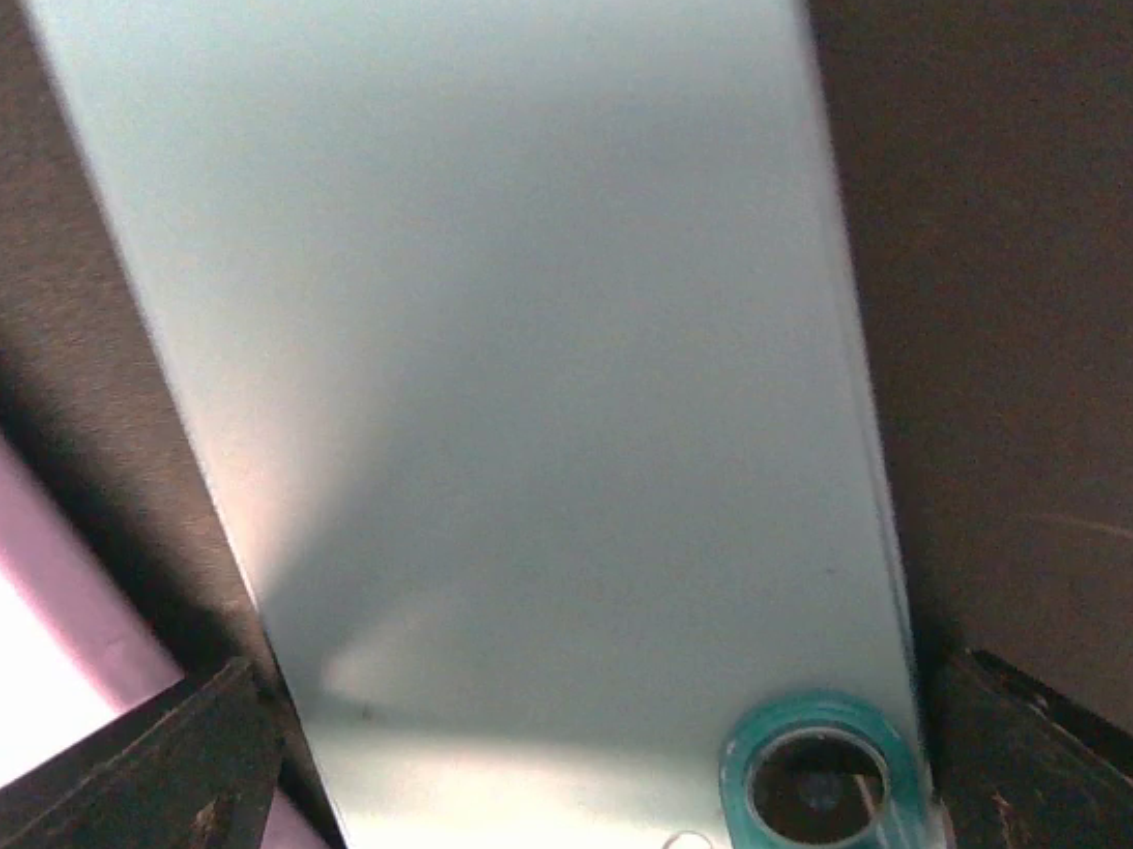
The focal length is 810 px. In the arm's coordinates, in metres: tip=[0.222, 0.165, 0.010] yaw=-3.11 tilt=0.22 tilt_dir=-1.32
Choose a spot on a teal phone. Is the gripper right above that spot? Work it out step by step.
Teal phone: pixel (504, 332)
Where the gripper would land: (601, 698)
Offset right in the image ≈ -0.009 m
Offset up in the image ≈ 0.044 m
Image right, in the arm's axes = (cos(yaw), sin(yaw)) = (cos(-3.11), sin(-3.11)) = (-1.000, -0.032)
Image up, in the arm's axes = (-sin(yaw), cos(yaw)) = (0.032, -1.000)
Move = offset right × image right + offset up × image up = -0.009 × (-1.000, -0.032) + 0.044 × (0.032, -1.000) = (0.010, -0.044) m
New position = tip + move = (0.222, 0.165) + (0.010, -0.044) = (0.232, 0.121) m
Length of the move = √(0.010² + (-0.044)²) = 0.045 m
Lined up (within 0.02 m)? 0.045 ≥ 0.02, so no
